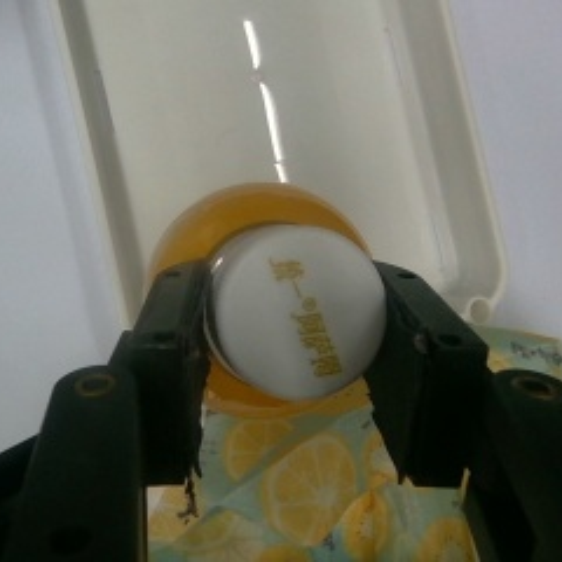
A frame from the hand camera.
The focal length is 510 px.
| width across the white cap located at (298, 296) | 3.2 cm |
